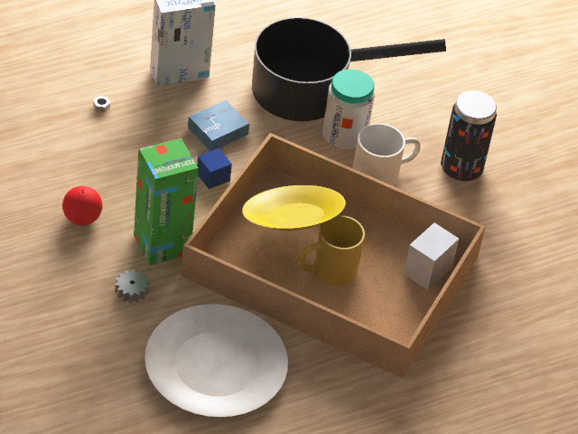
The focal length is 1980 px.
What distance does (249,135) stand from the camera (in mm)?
3440

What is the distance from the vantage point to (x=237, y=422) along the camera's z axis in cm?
301.9

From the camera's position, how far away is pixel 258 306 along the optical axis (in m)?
3.161

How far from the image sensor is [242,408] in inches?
118.94

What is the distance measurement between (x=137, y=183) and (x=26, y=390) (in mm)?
381

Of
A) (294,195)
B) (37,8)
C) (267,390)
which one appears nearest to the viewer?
(267,390)

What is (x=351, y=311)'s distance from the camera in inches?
125.48

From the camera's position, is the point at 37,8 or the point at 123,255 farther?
the point at 37,8

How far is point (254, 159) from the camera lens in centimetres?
329.9

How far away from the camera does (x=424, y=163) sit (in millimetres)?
3434

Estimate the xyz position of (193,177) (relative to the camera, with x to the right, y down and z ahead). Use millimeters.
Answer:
(-149, -62, 3102)

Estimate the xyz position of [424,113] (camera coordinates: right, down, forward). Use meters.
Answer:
(0.240, -0.184, 3.519)

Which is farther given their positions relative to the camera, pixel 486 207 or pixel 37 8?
pixel 37 8

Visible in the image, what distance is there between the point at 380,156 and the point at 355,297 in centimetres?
25.9

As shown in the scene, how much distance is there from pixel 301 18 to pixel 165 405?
83.2 cm

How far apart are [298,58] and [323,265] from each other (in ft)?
1.735

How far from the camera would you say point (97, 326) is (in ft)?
10.234
